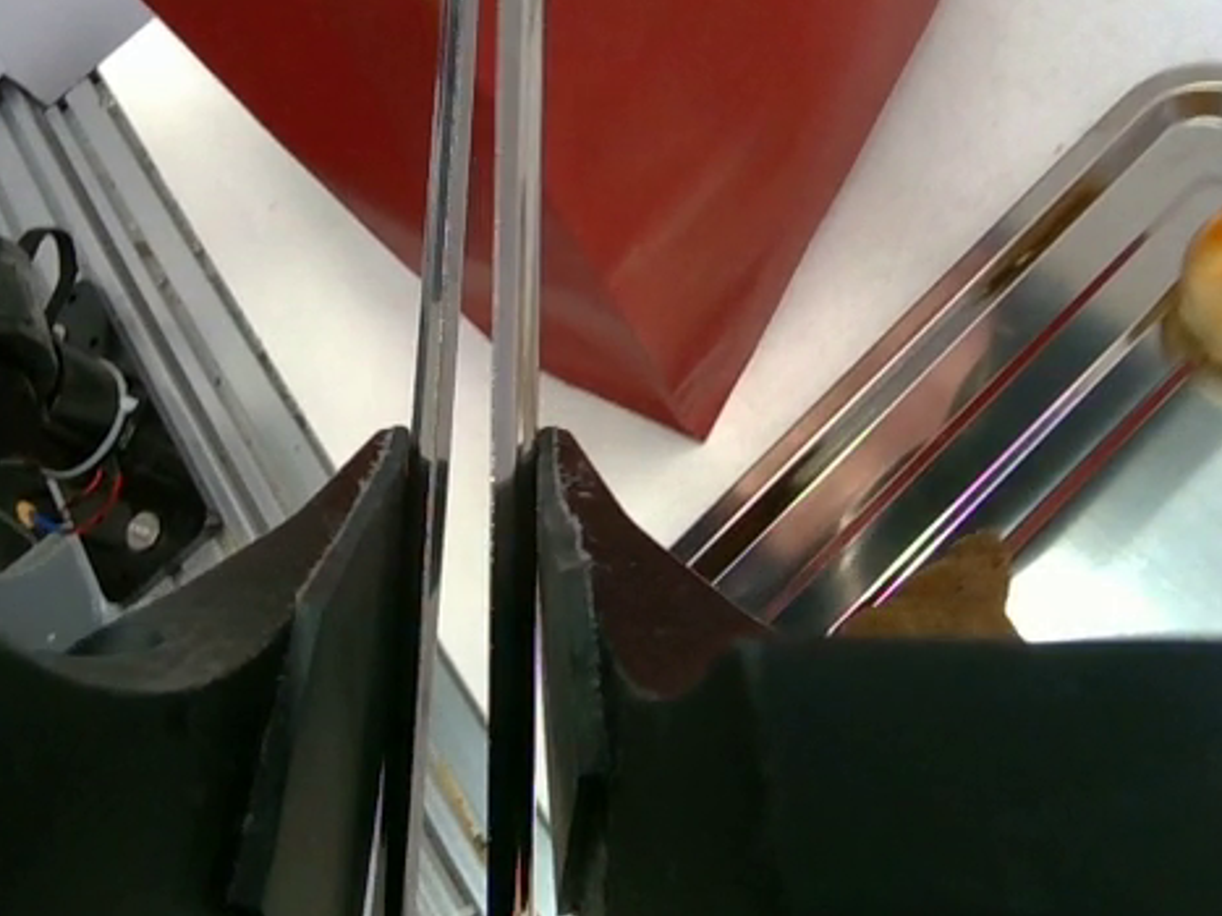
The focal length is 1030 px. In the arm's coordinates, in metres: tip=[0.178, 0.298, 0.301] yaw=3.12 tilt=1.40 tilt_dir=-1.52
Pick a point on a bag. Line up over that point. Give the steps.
Bag: at (723, 35)
Spot straight below the gripper: (473, 454)
Error right in the image ≈ 0.034 m
Error up in the image ≈ 0.156 m
Image right, in the arm's axes = (cos(yaw), sin(yaw)) = (cos(3.12), sin(3.12)) = (-1.000, 0.022)
Image up, in the arm's axes = (-sin(yaw), cos(yaw)) = (-0.022, -1.000)
Move = error right × image right + error up × image up = 0.034 × (-1.000, 0.022) + 0.156 × (-0.022, -1.000) = (-0.037, -0.155) m
Goal = tip + move = (0.178, 0.298) + (-0.037, -0.155) = (0.141, 0.143) m
Distance to move = √((-0.037)² + (-0.155)²) = 0.159 m
Lined up before the move (within 0.02 m)? 0.159 ≥ 0.02, so no
